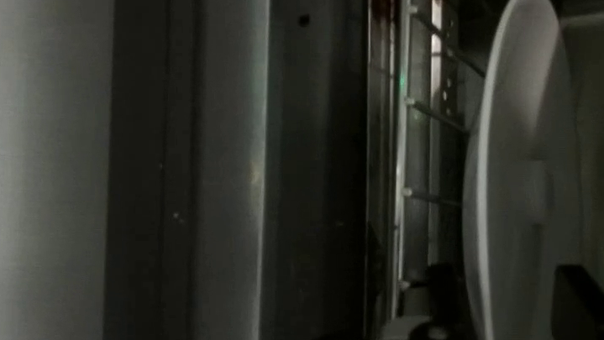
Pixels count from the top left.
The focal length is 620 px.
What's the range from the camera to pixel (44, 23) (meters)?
0.167

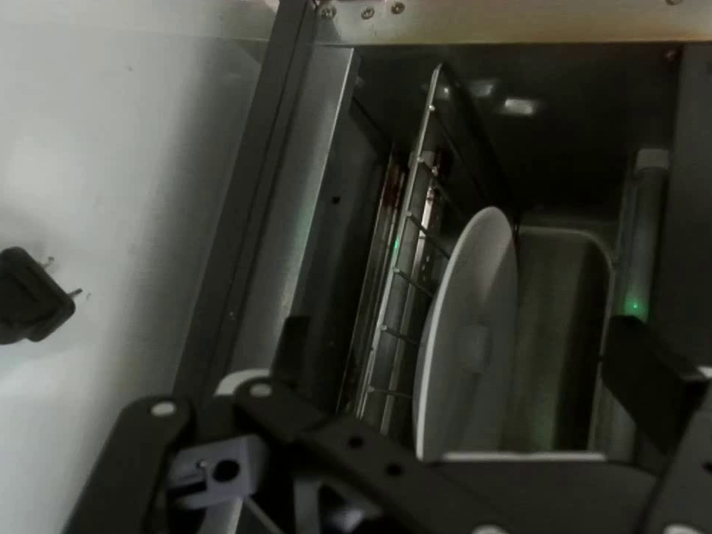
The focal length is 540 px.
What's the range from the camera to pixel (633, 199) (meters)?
0.281

